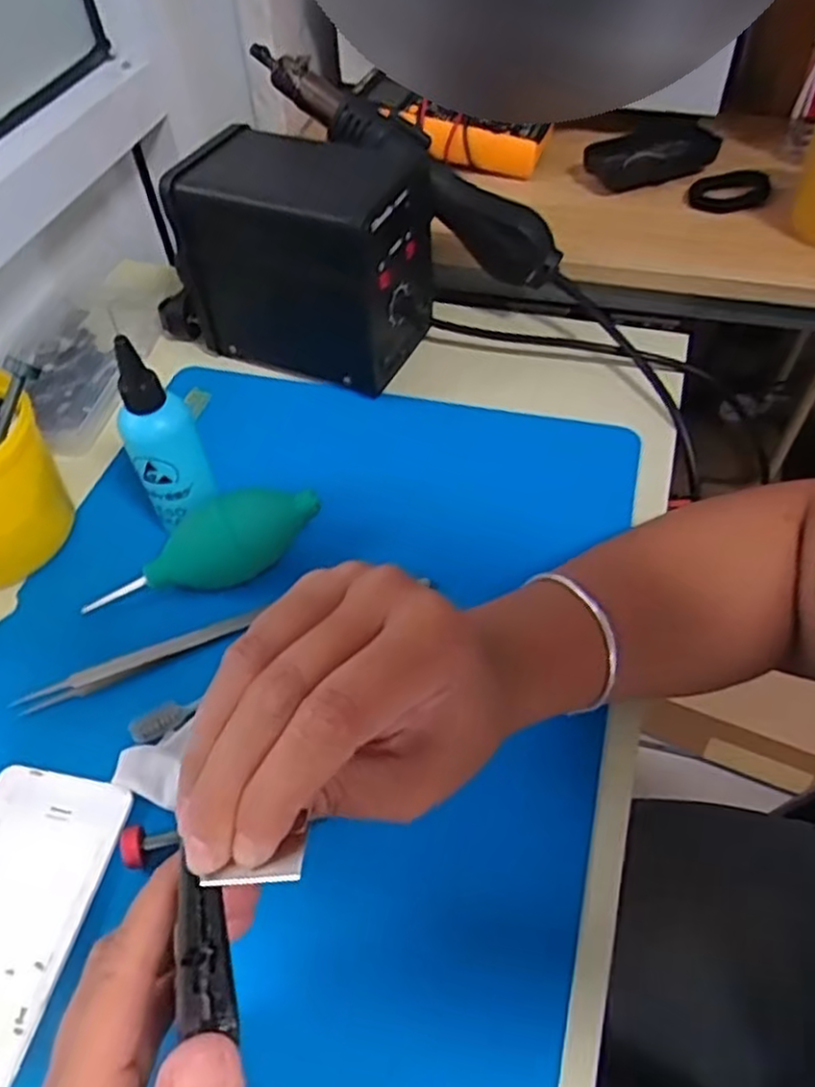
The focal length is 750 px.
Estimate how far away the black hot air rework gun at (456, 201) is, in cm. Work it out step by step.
Edge pixels: (251, 48), (553, 274)
Real span ≈ 26.5 cm
Apparent span = √((553 − 251)² + (274 − 48)²) = 377 px
Distance = focal length × real span / apparent span = 750 × 26.5 / 377 = 52.7 cm
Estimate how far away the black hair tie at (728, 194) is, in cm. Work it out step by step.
Edge pixels: (685, 200), (771, 185)
Real span ≈ 7.2 cm
Apparent span = √((771 − 685)² + (200 − 185)²) = 87 px
Distance = focal length × real span / apparent span = 750 × 7.2 / 87 = 62.1 cm
